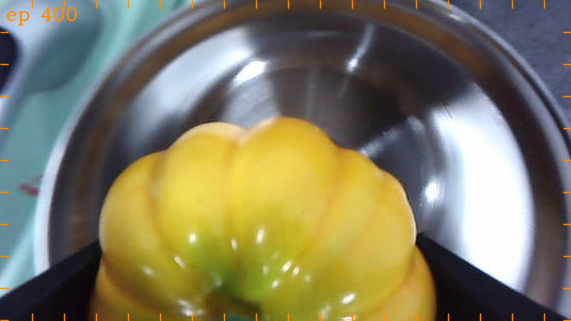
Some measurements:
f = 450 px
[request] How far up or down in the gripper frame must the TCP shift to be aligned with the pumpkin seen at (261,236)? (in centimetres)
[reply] up: 2.4
